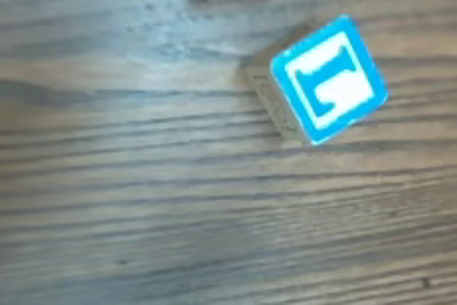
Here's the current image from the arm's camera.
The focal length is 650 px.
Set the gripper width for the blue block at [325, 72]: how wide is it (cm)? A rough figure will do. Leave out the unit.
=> 3
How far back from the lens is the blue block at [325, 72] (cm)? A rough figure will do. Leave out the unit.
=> 20
